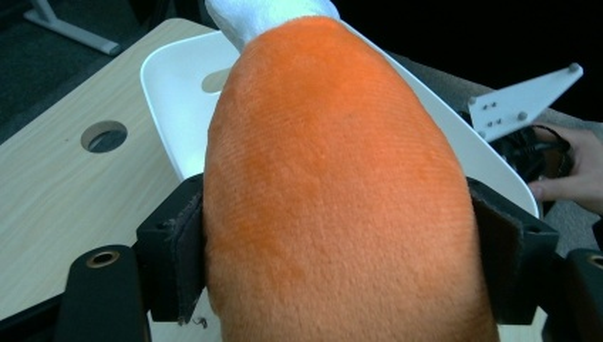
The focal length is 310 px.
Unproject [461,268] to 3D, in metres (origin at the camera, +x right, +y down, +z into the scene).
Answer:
(0.033, 0.020, 0.063)

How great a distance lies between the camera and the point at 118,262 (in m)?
0.062

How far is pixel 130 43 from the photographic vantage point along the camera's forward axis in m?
1.385

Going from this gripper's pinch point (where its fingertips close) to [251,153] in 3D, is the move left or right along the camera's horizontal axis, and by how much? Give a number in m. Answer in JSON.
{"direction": "left", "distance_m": 0.021}

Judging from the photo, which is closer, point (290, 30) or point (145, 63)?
point (290, 30)

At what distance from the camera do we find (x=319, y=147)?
6.5 cm

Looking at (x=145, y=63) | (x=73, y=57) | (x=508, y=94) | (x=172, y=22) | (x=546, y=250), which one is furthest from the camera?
(x=73, y=57)

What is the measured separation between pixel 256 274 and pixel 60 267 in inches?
11.99

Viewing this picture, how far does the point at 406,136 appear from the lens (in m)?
0.069

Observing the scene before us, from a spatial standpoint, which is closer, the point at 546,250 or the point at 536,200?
the point at 546,250

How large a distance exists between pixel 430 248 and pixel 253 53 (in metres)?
0.064

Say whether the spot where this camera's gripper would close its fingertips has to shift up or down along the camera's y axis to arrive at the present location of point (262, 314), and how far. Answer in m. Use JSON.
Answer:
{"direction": "down", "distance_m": 0.020}

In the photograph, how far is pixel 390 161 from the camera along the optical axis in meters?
0.065

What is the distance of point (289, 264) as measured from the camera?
0.060m

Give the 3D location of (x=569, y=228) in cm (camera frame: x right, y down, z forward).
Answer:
(101.2, 21.7, 115.7)

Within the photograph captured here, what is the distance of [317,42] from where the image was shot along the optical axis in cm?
7.8

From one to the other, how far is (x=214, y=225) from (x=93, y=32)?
1754 millimetres

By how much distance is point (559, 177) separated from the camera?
303 mm

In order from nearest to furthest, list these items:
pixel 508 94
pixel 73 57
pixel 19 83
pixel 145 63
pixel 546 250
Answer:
pixel 546 250 → pixel 145 63 → pixel 508 94 → pixel 19 83 → pixel 73 57

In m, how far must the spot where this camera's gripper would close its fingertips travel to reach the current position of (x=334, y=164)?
0.050

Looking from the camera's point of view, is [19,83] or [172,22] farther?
[19,83]

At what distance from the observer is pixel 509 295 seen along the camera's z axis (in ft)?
0.218

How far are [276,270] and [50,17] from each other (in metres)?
1.864

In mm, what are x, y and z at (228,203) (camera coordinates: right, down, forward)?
(-17, 7, 70)

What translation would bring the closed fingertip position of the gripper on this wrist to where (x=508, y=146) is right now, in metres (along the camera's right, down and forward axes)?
(0.171, -0.029, 0.154)

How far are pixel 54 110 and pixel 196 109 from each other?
212 millimetres

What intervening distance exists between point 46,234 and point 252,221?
12.81 inches
